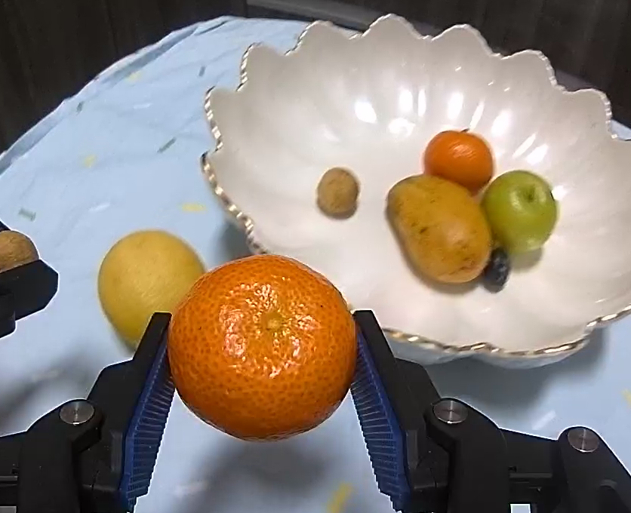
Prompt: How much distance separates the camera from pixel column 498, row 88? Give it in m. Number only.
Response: 0.329

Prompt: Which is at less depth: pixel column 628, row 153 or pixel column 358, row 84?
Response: pixel column 628, row 153

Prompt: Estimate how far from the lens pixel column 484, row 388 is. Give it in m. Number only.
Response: 0.221

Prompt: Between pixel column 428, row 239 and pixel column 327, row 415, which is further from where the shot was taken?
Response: pixel column 428, row 239

